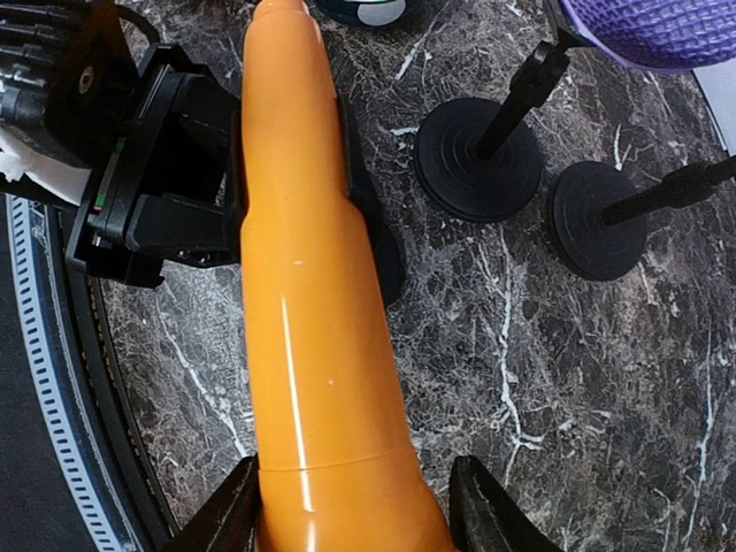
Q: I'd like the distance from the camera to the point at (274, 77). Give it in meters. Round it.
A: 0.11
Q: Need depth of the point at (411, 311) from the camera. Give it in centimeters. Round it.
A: 31
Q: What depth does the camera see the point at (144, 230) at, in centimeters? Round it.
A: 13
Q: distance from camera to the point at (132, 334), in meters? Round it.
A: 0.32
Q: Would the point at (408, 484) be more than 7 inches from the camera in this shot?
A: no
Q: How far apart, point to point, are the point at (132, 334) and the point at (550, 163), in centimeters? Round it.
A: 41
